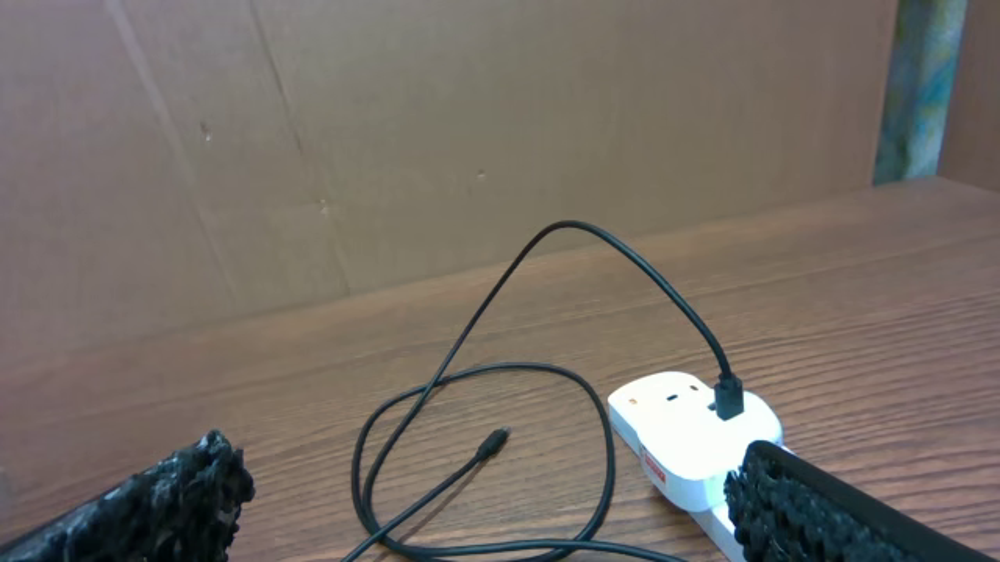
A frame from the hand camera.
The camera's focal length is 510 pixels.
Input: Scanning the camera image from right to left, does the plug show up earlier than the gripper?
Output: Yes.
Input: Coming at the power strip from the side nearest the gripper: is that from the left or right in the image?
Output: Left.
